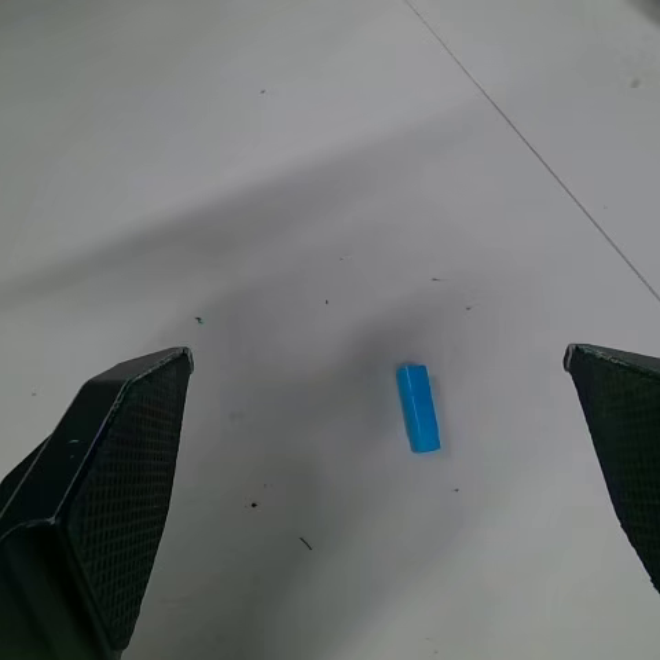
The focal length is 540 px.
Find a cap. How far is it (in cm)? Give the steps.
Position in the image: (418, 407)
Endpoints: (410, 363), (427, 451)
Size in the image = sqrt((427 - 410)^2 + (451 - 363)^2) = 90 px
Real size ≈ 3.2 cm
Depth = focal length * real size / size in the image = 540 * 3.2 / 90 = 19.2 cm
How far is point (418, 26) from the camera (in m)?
0.312
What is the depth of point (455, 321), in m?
0.226
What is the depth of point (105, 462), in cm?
6.6
